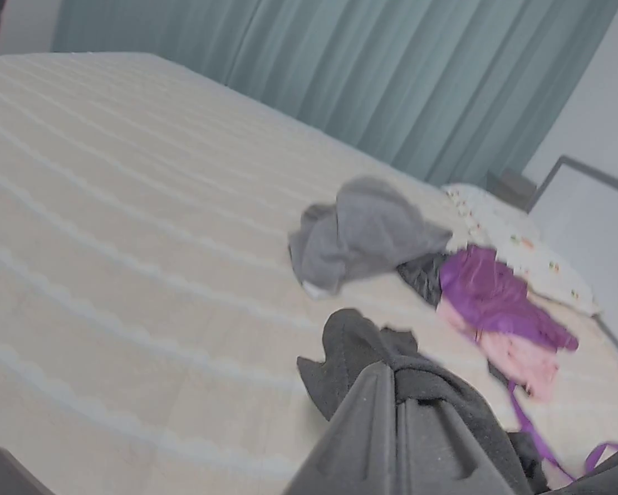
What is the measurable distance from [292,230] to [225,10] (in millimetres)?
1480

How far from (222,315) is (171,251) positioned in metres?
0.105

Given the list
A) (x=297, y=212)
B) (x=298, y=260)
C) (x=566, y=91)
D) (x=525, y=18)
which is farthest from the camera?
(x=566, y=91)

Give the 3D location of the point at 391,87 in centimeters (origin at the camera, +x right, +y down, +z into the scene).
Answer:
(38.0, -80.5, 128.0)

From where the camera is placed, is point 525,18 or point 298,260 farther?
point 525,18

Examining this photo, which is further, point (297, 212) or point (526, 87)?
point (526, 87)

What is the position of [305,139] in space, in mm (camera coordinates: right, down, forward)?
(-23, -364, 960)

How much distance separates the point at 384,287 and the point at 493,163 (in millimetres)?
1433

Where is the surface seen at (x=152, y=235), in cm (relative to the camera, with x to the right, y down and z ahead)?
(-19.2, -1.2, 35.0)

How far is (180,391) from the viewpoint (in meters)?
0.227

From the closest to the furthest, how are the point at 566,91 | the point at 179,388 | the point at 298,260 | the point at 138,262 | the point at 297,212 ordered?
the point at 179,388, the point at 138,262, the point at 298,260, the point at 297,212, the point at 566,91

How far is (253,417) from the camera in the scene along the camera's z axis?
23.0 cm

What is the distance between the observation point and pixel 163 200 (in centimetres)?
41.0

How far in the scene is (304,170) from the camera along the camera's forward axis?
2.334 feet

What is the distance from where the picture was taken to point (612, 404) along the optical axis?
12.77 inches

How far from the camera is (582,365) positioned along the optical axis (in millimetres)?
412

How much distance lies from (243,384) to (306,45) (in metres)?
1.508

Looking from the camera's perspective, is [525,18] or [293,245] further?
[525,18]

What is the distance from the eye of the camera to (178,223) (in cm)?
38.5

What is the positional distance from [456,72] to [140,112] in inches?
53.96

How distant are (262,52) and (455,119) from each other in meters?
1.074

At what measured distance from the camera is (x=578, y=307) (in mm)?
608

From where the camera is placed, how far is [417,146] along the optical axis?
1.401 metres
